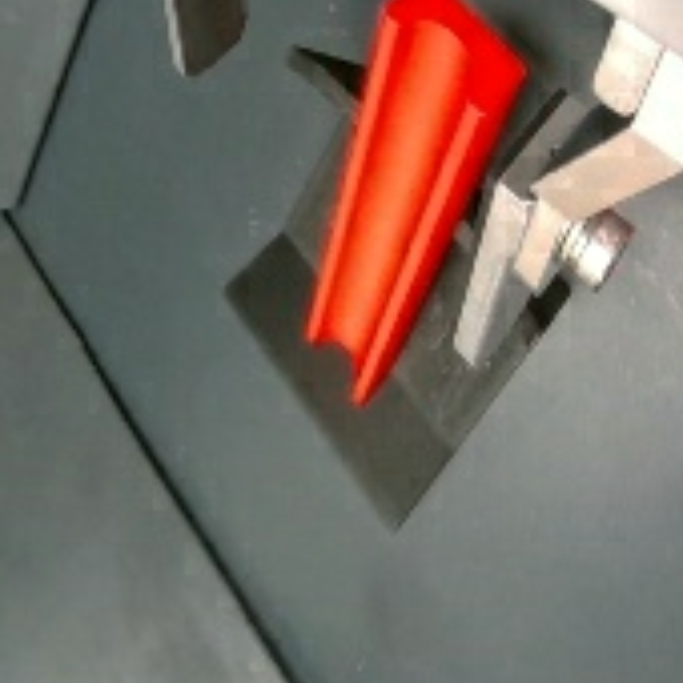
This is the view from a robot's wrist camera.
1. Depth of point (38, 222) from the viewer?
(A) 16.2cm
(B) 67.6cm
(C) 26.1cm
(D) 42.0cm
(D)
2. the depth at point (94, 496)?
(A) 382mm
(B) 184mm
(A)
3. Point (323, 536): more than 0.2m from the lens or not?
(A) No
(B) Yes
(B)
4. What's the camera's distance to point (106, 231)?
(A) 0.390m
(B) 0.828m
(A)
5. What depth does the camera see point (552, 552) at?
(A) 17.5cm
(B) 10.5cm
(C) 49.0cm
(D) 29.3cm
(D)
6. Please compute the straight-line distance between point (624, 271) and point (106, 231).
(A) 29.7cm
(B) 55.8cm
(A)
